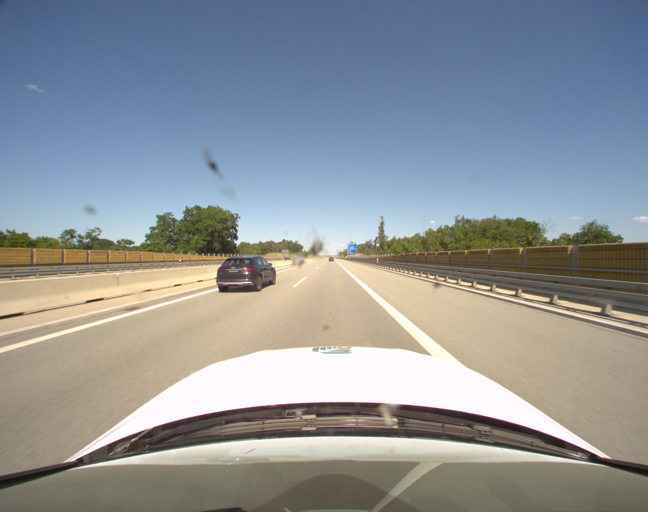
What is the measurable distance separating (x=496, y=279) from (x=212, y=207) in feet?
224

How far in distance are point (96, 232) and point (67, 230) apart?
12.2 ft

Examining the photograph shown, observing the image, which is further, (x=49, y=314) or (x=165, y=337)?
(x=49, y=314)

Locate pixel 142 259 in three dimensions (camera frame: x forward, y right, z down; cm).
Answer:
(2852, -2184, 54)

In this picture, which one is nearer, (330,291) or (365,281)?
(330,291)

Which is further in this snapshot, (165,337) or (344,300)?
(344,300)

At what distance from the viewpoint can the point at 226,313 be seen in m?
6.51

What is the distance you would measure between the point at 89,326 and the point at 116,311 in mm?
1679

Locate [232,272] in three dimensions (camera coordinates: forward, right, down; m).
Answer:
(8.24, -3.27, 0.60)

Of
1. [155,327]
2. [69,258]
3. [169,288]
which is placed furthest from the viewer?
[69,258]

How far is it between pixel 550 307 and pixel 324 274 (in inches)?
593

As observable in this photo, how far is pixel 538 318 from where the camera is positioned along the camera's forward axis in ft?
18.5

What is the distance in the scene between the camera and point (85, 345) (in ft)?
13.9

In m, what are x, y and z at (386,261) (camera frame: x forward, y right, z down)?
(29.07, 6.94, 0.82)

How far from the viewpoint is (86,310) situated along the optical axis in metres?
6.52

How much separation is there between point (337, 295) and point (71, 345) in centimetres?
716

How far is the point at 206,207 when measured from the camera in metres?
64.8

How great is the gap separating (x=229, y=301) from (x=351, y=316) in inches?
180

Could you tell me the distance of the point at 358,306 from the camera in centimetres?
736

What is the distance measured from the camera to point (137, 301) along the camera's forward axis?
807 cm

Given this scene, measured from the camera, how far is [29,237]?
34636 millimetres

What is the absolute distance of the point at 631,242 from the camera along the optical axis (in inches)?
245

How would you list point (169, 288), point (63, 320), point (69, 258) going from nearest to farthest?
point (63, 320), point (169, 288), point (69, 258)
